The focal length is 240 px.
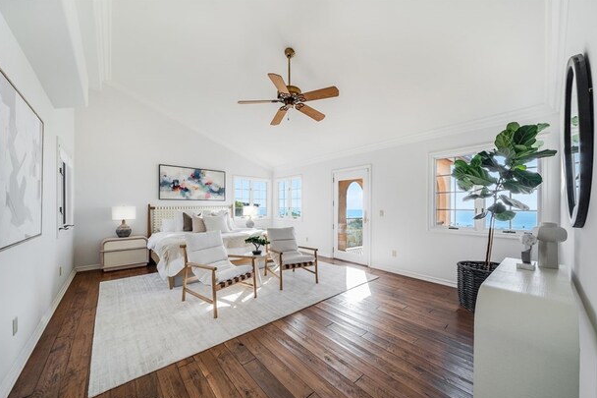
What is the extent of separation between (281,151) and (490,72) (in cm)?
418

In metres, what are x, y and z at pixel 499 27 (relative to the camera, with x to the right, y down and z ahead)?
(1.82, -1.56, 2.26)

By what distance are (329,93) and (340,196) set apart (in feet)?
9.98

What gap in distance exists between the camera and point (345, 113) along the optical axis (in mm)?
4017

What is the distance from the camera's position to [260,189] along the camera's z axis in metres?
7.01

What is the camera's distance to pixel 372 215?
15.5 ft

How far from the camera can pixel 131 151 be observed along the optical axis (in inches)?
192

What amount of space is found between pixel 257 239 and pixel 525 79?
374cm

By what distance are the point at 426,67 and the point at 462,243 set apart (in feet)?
8.20

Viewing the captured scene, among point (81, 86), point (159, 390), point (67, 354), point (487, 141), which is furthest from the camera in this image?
point (487, 141)

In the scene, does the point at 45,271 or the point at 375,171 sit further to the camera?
the point at 375,171

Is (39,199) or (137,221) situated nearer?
(39,199)

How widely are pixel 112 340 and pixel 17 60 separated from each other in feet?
7.66

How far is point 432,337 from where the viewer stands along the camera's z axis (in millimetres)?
2271

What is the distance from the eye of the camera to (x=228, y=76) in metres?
3.72

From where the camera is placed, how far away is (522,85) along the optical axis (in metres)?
2.83

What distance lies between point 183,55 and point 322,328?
13.1 ft

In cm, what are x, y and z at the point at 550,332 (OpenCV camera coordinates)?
(108, 57, 105)

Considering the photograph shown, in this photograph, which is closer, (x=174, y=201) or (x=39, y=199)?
(x=39, y=199)

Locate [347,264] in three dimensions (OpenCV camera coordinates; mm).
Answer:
(981, 1347, 4901)

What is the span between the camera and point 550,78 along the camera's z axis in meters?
2.60

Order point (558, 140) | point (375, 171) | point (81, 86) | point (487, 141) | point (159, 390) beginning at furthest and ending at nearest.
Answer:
point (375, 171) → point (487, 141) → point (558, 140) → point (81, 86) → point (159, 390)

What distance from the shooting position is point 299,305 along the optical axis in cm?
292
